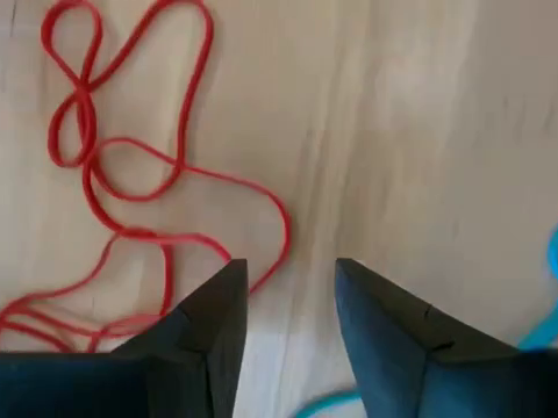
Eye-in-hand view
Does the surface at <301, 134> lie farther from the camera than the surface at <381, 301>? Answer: Yes.
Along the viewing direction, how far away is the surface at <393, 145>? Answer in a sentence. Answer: By my estimate, the surface at <393, 145> is 4.9 inches from the camera.
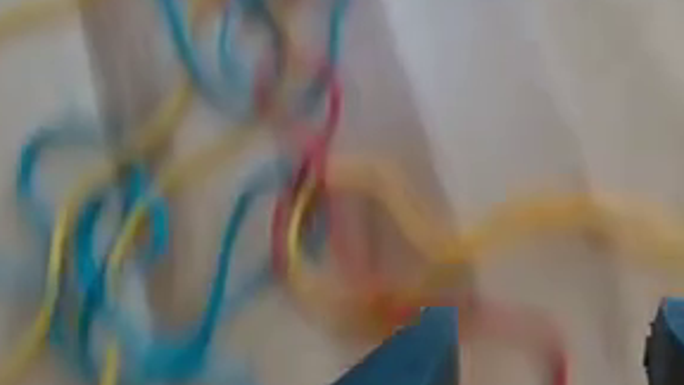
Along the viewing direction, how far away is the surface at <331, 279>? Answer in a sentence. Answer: By my estimate, the surface at <331, 279> is 8.6 inches from the camera.
